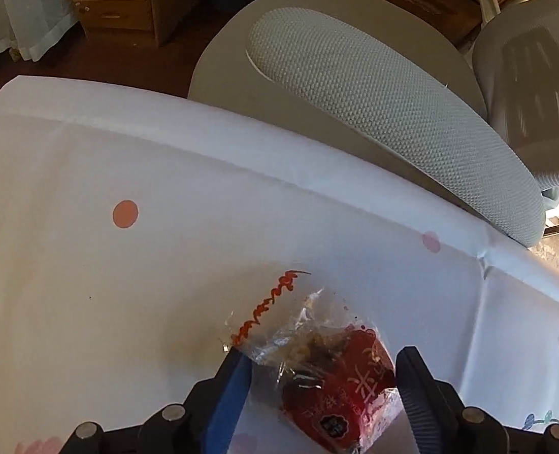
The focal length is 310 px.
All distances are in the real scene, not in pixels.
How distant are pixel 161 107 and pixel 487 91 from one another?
535mm

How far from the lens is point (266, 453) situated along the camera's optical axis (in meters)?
0.11

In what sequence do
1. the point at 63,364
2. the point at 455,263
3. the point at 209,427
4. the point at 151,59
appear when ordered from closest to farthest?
the point at 209,427 → the point at 63,364 → the point at 455,263 → the point at 151,59

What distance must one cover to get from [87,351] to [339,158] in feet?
0.49

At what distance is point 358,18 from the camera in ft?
1.50

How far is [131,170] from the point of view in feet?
0.44

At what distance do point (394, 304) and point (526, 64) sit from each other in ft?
1.52

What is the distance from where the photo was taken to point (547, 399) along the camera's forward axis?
14.0cm

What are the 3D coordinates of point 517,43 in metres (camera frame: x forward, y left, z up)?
(0.332, -0.363, 0.326)

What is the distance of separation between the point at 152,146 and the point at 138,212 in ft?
0.11

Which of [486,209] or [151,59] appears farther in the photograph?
[151,59]

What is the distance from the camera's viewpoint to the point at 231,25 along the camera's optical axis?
16.50 inches

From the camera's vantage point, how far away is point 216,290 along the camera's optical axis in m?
0.13

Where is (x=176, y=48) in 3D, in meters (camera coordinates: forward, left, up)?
(0.916, 0.370, 0.627)

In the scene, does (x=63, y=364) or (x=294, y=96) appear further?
(x=294, y=96)

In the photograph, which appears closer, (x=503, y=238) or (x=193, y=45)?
(x=503, y=238)

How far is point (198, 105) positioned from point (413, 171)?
116 mm

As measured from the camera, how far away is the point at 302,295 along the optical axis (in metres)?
0.13

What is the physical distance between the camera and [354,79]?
0.455ft

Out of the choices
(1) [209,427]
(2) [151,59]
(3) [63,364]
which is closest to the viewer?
(1) [209,427]

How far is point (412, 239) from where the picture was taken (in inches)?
5.78

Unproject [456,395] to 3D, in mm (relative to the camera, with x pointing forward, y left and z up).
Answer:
(71, -52, -49)

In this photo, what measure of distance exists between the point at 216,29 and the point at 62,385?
1.18 meters
